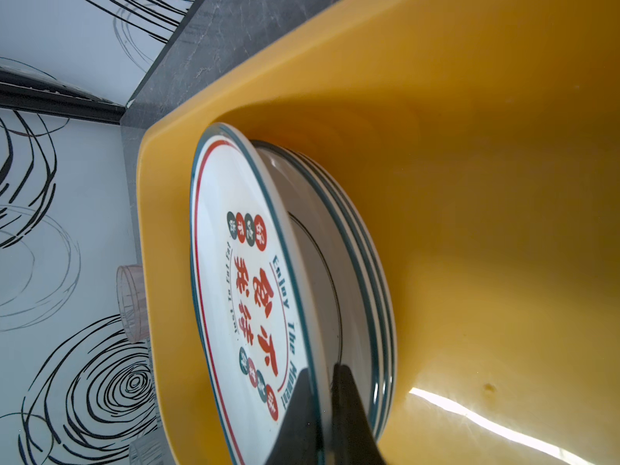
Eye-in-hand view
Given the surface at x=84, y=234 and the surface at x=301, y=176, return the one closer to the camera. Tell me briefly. The surface at x=301, y=176 is in front.
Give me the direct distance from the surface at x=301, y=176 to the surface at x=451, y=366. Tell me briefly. 4.3 inches or so.
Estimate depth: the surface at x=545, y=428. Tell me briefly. It's roughly 3.8 inches from the lens.
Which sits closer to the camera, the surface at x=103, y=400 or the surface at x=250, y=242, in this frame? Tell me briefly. The surface at x=250, y=242 is closest.
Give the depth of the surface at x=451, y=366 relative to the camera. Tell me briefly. Its depth is about 4.7 inches.
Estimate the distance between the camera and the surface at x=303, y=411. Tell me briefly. Around 2.8 inches.
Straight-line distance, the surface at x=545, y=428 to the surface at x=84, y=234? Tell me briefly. That's roughly 28.1 inches.
